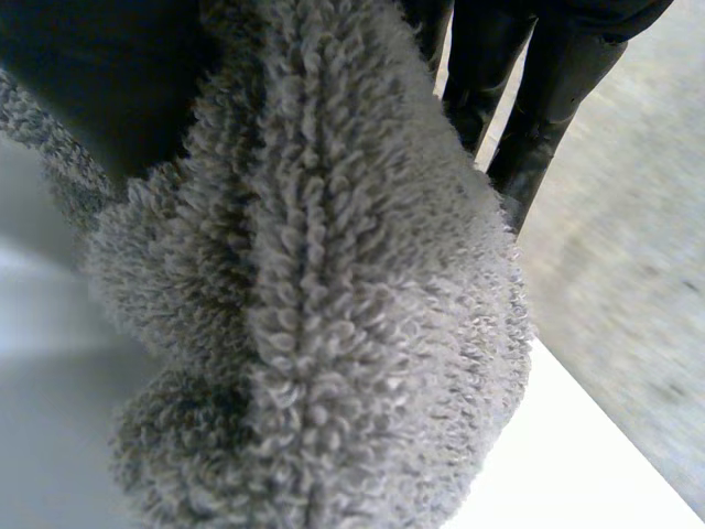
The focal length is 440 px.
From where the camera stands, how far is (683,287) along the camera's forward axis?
48.9cm

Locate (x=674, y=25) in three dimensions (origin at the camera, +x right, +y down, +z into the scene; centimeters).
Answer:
(39.0, -28.1, 51.5)

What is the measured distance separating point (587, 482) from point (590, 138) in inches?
16.98

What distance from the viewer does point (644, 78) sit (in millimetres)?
526

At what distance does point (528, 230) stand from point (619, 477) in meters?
0.32

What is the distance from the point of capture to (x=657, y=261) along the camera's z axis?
0.50 meters

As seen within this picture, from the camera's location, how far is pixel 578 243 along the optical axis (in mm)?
550

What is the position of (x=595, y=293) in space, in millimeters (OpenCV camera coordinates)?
(306, 41, 536)

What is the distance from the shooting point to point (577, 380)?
0.54 meters

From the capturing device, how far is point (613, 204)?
0.53 metres

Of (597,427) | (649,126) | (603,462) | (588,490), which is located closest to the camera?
(588,490)

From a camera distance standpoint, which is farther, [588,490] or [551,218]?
[551,218]

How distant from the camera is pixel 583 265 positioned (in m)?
0.55

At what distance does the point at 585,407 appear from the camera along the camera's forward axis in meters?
0.46

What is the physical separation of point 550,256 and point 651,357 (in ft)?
0.53

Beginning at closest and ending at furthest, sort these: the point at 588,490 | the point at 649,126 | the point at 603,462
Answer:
the point at 588,490, the point at 603,462, the point at 649,126

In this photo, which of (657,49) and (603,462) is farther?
(657,49)

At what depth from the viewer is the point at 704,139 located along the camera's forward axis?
1.608ft

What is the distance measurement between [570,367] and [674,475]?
0.15m

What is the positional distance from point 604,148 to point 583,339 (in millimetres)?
243

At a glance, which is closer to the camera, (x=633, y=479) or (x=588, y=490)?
(x=588, y=490)

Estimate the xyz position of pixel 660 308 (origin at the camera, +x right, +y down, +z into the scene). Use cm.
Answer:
(36.1, 5.5, 49.8)

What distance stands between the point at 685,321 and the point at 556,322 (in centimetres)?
13.4
